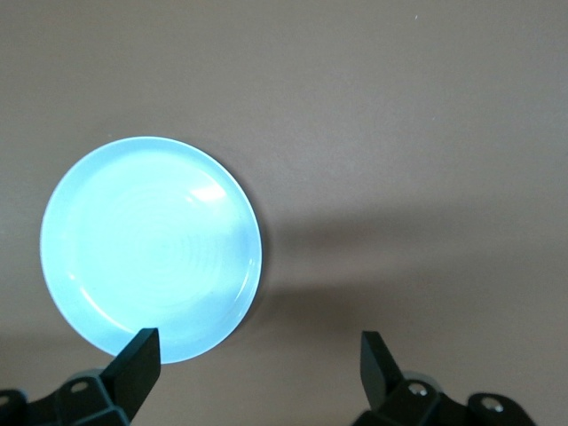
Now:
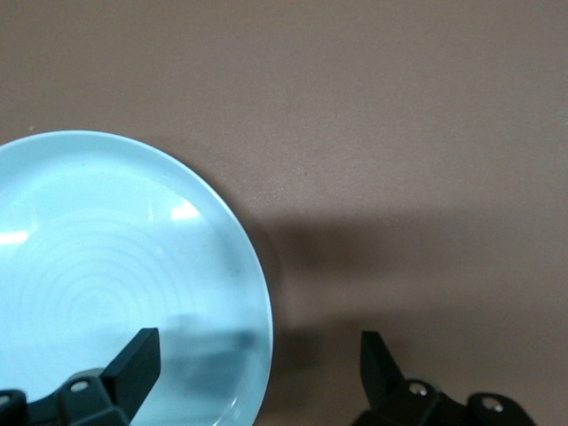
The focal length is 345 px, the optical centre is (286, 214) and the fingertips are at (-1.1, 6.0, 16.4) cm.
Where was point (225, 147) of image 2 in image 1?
[247, 146]
